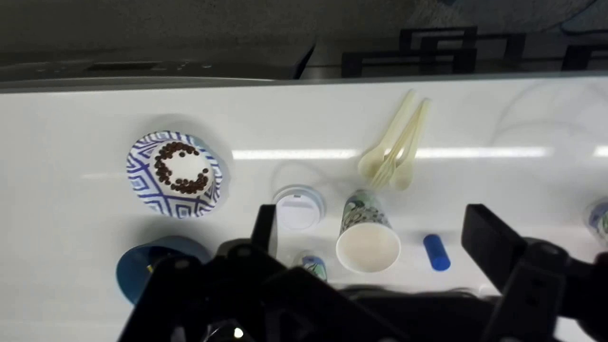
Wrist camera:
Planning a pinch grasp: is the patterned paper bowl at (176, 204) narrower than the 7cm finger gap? no
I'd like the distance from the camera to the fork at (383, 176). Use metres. 0.542m from the camera.
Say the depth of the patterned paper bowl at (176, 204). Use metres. Close to 0.575m.
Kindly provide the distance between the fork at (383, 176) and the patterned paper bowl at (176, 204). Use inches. About 13.3in.
